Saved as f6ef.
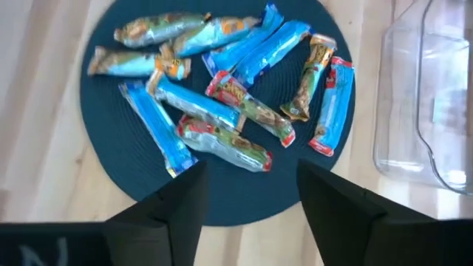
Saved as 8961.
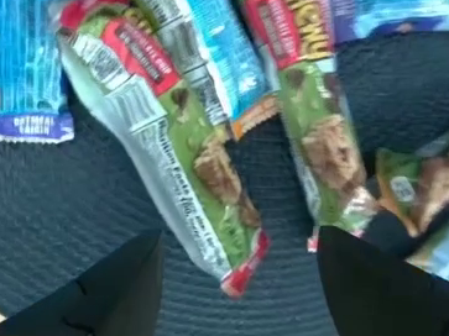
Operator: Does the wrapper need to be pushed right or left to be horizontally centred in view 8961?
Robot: right
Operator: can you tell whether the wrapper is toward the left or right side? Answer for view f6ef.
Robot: right
